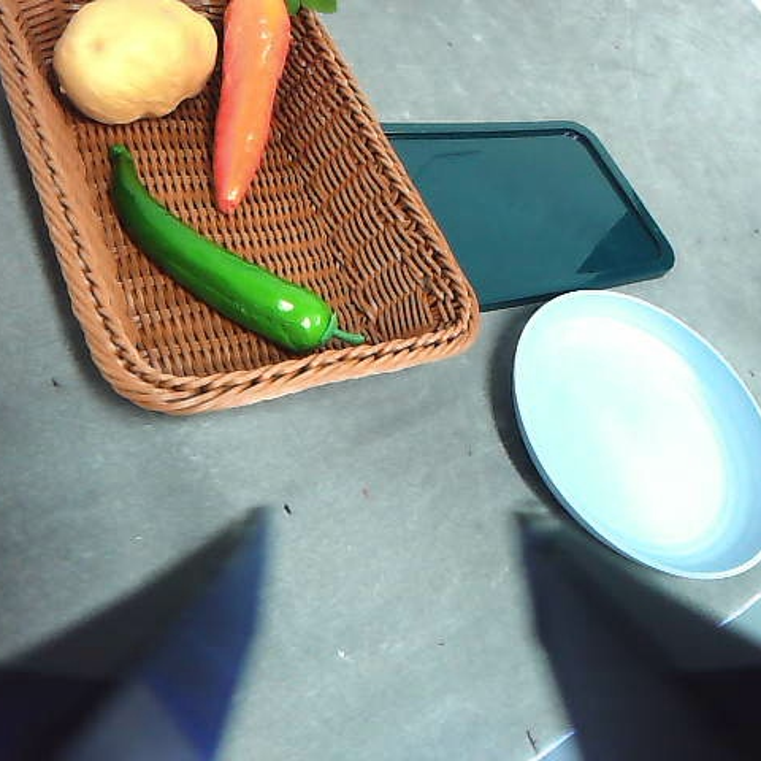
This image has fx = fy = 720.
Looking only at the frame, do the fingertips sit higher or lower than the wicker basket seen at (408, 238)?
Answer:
In the frame, the fingertips appear lower than the wicker basket seen at (408, 238).
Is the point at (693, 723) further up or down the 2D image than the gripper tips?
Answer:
The point at (693, 723) is further down in the 2D image.
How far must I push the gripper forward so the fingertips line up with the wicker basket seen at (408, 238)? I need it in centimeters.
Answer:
Something like 28.4 centimeters.
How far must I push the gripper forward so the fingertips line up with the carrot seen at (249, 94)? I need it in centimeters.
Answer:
Something like 33.0 centimeters.
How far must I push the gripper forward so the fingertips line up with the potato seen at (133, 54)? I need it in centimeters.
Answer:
Something like 30.5 centimeters.
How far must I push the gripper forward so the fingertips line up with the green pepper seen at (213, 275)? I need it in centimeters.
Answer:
Something like 24.1 centimeters.
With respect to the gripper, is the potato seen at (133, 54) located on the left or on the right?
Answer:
Confirmed: left.
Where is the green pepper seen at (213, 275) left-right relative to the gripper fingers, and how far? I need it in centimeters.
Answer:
About 9.1 centimeters to the left, I think.
